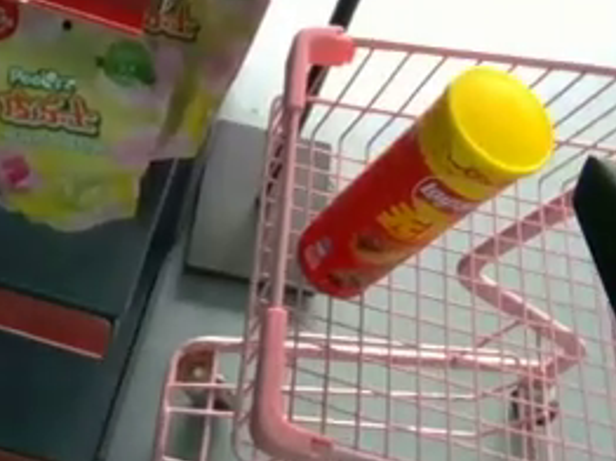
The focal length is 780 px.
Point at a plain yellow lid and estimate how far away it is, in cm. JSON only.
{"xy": [499, 116], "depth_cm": 42.7}
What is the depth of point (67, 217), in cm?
66.7
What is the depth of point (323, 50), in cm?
55.3
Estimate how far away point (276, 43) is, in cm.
146.7
